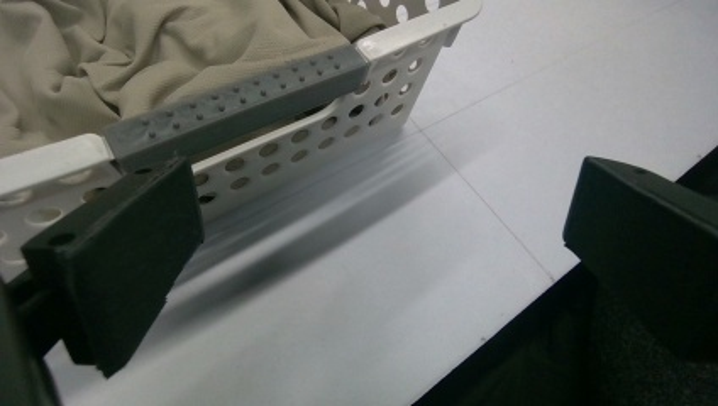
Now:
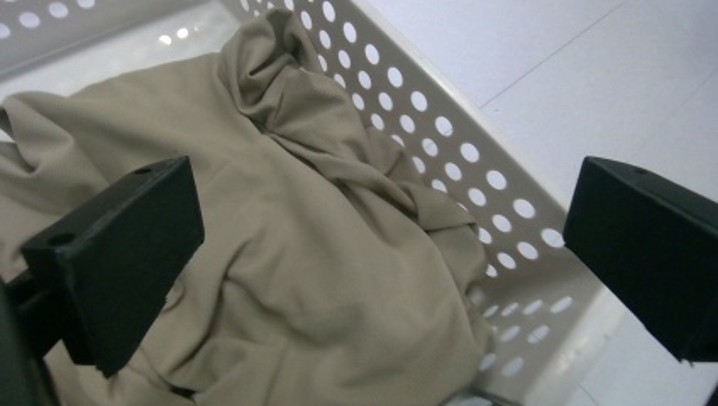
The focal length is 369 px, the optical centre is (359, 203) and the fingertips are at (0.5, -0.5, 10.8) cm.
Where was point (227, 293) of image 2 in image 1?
[163, 42]
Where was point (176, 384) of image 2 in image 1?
[107, 99]
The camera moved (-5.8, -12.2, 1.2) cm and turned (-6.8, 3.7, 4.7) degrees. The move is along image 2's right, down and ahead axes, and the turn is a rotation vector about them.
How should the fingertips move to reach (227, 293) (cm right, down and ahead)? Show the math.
Match in image 1: (163, 42)
Lens distortion: small
Without the rotation = (163, 42) rotated by (6.8, -3.7, -4.7) degrees = (102, -1)
Disparity in y = -1 − 293 = -294 px
Pixels from centre = -1 − 203 = -204 px
Depth = (focal length × move down − pixels from centre × move ahead) / disparity = (369 × (-12.2) − (-204) × 1.2) / (-294) = (-4501.8 − (-244.8)) / (-294) = -4257 / (-294) = 14.5 cm
Right of the camera = (x − centre x) × depth / focal length = (227 − 359) × 14.5 / 369 = -5.2 cm
Down from the camera = (y − centre y) × depth / focal length = (293 − 203) × 14.5 / 369 = 3.5 cm
Offset = (right, down, depth) − fingertips = (-5.2, 3.5, 14.5) − (0.5, -0.5, 10.8) = (-5.7, 4.0, 3.7) cm
Would closing now pinch that exact spot? no
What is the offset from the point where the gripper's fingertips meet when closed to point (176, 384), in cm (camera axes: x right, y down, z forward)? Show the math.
Match in image 1: (107, 99)
Lens distortion: small
Without the rotation = (107, 99) rotated by (6.8, -3.7, -4.7) degrees = (49, 68)
Disparity in y = 68 − 384 = -316 px
Pixels from centre = 68 − 203 = -135 px
Depth = (focal length × move down − pixels from centre × move ahead) / disparity = (369 × (-12.2) − (-135) × 1.2) / (-316) = (-4501.8 − (-162)) / (-316) = -4339.8 / (-316) = 13.7 cm
Right of the camera = (x − centre x) × depth / focal length = (176 − 359) × 13.7 / 369 = -6.8 cm
Down from the camera = (y − centre y) × depth / focal length = (384 − 203) × 13.7 / 369 = 6.7 cm
Offset = (right, down, depth) − fingertips = (-6.8, 6.7, 13.7) − (0.5, -0.5, 10.8) = (-7.3, 7.2, 2.9) cm
Would closing now pinch that exact spot? no
